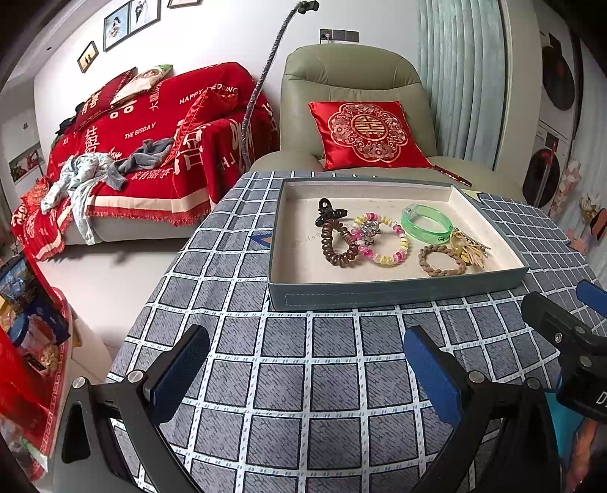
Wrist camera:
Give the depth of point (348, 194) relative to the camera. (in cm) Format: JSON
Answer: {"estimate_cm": 34.6}
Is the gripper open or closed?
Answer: The gripper is open.
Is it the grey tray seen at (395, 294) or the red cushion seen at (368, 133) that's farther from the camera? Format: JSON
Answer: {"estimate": "red cushion"}
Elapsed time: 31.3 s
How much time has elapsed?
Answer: 31.3 s have elapsed.
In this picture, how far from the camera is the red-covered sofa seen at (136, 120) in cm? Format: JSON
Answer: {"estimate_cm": 108.5}
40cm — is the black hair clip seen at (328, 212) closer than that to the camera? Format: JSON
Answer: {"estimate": true}
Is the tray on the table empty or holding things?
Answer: Holding several accessories
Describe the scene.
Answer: A shallow tray of bracelets and other small accessories sits on a table with a grey checked cloth. Behind it are a green armchair with a red cushion and a sofa draped in a red patterned cover with clothes on it. Black gripper jaws with blue pads reach in from the lower edges, and framed pictures hang on the white wall.
